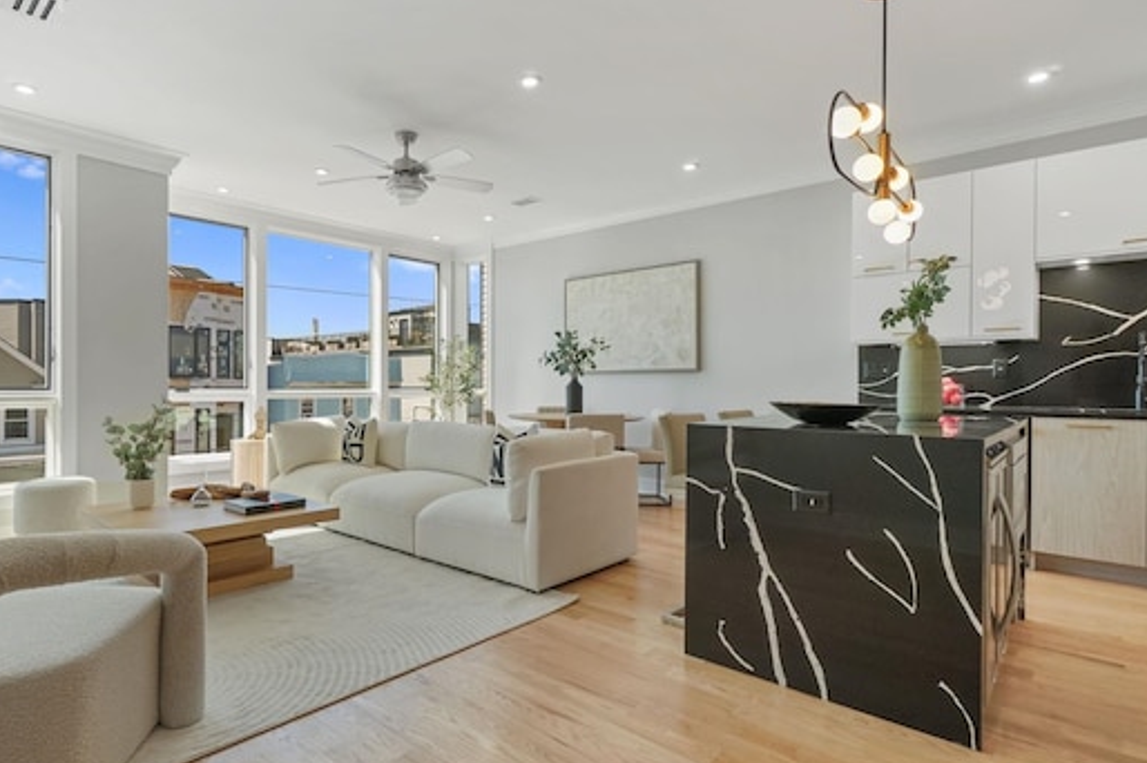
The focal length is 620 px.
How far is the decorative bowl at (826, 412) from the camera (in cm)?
232.2
